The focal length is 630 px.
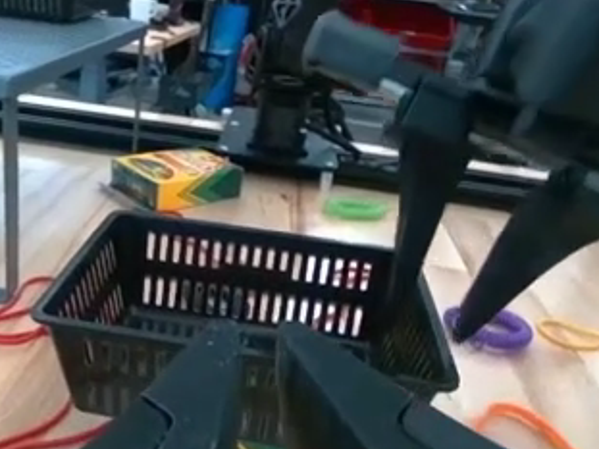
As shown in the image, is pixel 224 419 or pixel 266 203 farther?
pixel 266 203

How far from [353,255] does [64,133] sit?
0.439m

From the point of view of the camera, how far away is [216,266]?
32.2 cm

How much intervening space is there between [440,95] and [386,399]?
0.591 feet

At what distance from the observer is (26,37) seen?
41.6 centimetres

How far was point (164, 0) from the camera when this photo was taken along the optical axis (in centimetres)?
223.2

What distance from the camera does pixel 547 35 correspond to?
0.206m

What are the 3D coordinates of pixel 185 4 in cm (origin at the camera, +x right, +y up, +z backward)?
(-43.9, 83.9, -237.3)

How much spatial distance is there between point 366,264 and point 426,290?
0.140 feet

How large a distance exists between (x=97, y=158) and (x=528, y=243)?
0.469 metres

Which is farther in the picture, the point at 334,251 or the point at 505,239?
the point at 334,251

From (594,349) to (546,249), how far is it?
0.224 meters

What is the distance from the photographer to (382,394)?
7.7 cm

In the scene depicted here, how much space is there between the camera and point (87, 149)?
0.633 metres

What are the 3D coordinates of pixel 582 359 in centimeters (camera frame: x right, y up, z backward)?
(17.8, -8.7, -42.5)

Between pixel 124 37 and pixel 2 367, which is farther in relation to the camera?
pixel 124 37

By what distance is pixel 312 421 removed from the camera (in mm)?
82

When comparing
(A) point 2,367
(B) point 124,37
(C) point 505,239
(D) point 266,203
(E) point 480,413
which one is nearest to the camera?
(C) point 505,239

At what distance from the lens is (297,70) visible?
1.999 feet

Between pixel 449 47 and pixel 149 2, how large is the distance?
2.238 metres

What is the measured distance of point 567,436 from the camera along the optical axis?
345 millimetres

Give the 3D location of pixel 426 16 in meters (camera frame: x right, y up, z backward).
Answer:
(0.717, 1.203, -3.807)

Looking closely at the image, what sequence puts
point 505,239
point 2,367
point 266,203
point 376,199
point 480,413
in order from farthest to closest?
point 376,199 > point 266,203 > point 480,413 > point 2,367 > point 505,239
